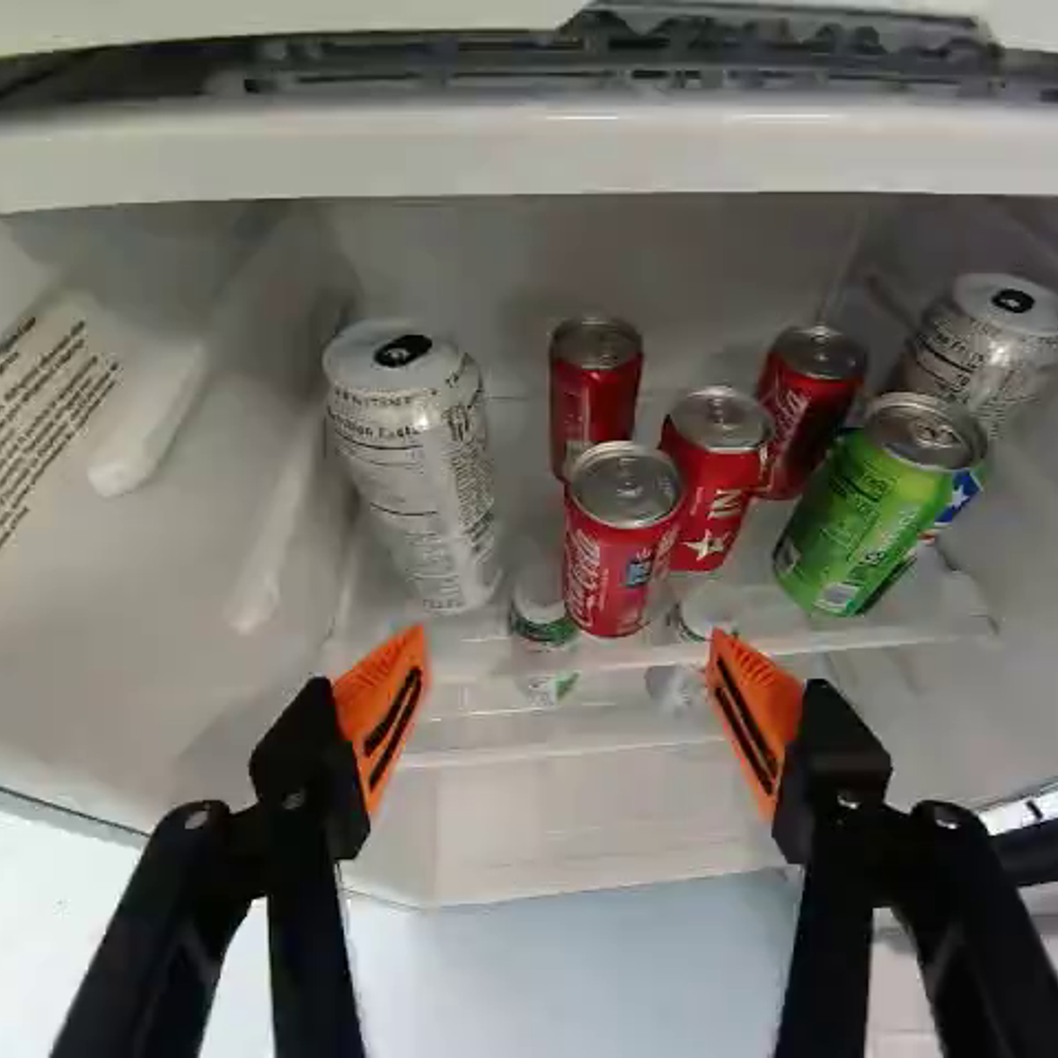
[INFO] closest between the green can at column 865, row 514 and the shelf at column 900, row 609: green can
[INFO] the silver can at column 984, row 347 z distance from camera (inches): 9.2
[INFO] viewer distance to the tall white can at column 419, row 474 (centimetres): 22.4
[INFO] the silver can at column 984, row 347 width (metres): 0.061
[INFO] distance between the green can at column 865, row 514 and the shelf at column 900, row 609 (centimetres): 10.4
